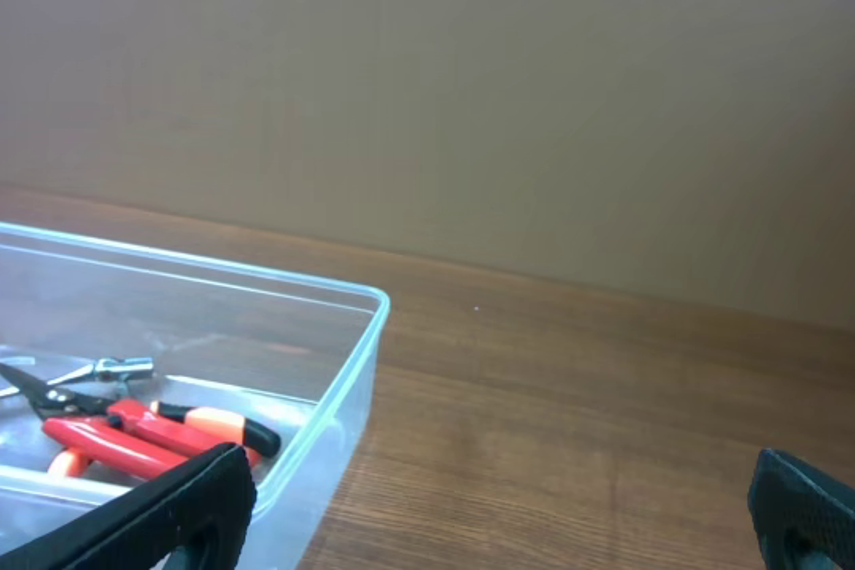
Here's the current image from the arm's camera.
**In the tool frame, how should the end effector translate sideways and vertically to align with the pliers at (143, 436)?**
It's 209 millimetres to the left and 132 millimetres down in the gripper's frame.

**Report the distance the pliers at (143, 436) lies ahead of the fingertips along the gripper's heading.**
Approximately 159 millimetres.

